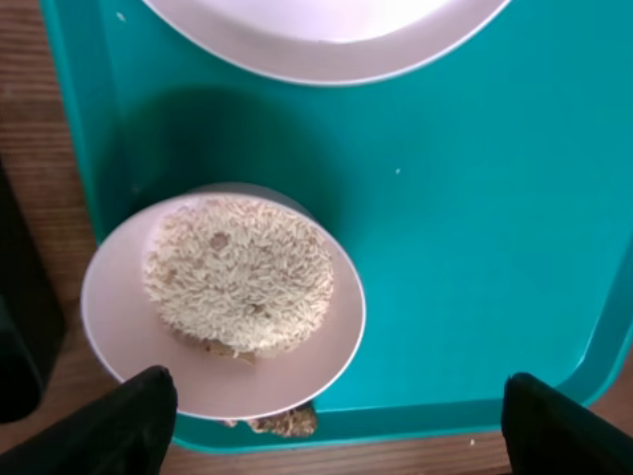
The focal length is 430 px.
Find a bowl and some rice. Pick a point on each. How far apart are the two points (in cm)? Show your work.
Bowl: pixel (231, 389), depth ≈ 21.9 cm
Rice: pixel (238, 275), depth ≈ 21.1 cm
Gap across the image ≈ 5.9 cm
Depth gap = 21.9 - 21.1 = 0.8 cm
Straight-line distance = √(gap across the image² + depth gap²) = √(5.9² + 0.8²) = 6.0 cm
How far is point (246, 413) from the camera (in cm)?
21.2
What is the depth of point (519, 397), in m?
0.09
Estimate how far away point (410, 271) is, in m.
0.24
